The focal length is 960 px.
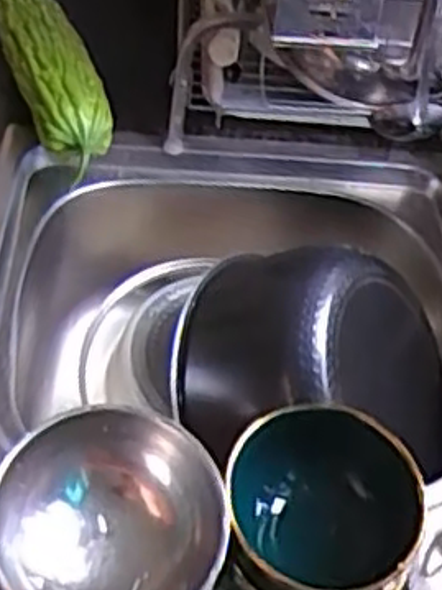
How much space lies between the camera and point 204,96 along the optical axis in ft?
2.804

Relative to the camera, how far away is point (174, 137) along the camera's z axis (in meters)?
0.849

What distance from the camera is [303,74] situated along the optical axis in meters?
0.885

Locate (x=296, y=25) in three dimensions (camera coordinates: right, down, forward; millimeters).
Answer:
(56, -199, 689)

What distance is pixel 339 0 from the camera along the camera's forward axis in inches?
26.65

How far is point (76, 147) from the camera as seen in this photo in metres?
0.776

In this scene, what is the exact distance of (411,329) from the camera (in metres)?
0.746

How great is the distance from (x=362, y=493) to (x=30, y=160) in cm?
43.7

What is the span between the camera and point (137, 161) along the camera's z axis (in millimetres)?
862

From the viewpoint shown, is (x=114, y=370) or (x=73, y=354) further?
(x=73, y=354)

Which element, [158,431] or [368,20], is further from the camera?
[368,20]

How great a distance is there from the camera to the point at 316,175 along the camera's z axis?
2.905ft

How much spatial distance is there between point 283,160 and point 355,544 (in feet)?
1.326

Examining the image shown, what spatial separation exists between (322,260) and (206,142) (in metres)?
0.201

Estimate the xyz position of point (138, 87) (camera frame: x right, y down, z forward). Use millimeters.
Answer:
(-116, -290, 1319)

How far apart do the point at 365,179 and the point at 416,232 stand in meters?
0.069

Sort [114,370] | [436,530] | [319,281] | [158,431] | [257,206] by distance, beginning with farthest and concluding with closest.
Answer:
1. [257,206]
2. [114,370]
3. [319,281]
4. [436,530]
5. [158,431]

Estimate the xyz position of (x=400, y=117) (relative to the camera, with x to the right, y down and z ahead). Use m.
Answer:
(0.141, -0.138, 0.739)

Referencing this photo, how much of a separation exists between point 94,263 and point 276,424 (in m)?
0.460

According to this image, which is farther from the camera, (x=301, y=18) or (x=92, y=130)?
(x=92, y=130)

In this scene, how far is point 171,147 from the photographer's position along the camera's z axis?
0.854 metres

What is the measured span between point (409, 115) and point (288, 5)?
0.429 ft

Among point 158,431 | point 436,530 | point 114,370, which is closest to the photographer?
point 158,431
